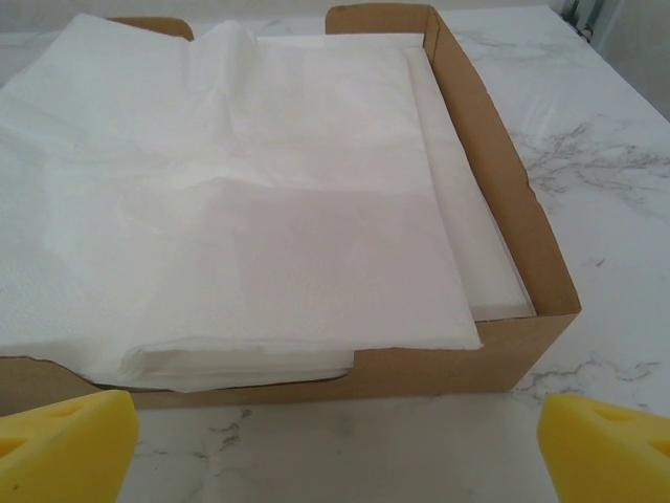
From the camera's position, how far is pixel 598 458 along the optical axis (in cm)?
7.4

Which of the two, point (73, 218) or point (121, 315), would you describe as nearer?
point (121, 315)

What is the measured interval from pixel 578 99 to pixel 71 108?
30.5cm

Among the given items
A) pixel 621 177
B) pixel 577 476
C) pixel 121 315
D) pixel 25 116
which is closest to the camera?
pixel 577 476

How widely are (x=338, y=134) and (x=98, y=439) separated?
0.153m

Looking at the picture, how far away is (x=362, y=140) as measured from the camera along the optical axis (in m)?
0.191

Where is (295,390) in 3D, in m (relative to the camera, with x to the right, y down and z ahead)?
(-0.013, 0.046, 0.141)

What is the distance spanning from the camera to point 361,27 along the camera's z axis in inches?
9.76

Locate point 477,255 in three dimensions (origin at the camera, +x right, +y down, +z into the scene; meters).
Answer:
(0.052, 0.000, 0.150)

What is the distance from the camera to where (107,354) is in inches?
4.79

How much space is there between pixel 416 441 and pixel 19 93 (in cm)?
22.1

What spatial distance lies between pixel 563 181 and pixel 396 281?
0.498 feet

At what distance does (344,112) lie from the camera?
20.4cm

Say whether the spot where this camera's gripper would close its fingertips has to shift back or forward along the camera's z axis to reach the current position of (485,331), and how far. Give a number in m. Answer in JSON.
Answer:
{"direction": "forward", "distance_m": 0.021}

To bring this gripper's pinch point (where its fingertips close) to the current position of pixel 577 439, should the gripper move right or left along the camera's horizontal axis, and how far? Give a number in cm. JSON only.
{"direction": "right", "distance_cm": 4.7}

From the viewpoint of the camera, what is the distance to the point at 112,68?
0.208 metres

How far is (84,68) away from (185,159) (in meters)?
0.085

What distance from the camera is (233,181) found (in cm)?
17.0

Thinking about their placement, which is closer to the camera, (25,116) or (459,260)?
(459,260)

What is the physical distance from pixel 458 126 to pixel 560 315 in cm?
12.4

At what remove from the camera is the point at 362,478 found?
0.139 meters

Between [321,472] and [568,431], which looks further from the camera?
[321,472]

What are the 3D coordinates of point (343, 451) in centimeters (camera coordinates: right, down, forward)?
(0.3, 6.9, 14.4)

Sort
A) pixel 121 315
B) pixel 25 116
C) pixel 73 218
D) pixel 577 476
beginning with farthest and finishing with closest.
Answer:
pixel 25 116
pixel 73 218
pixel 121 315
pixel 577 476

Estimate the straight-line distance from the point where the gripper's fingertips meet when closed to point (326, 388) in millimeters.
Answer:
49

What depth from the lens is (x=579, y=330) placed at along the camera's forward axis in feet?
0.565

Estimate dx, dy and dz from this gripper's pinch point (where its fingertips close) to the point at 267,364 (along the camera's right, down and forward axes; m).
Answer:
(-0.021, -0.002, 0.032)
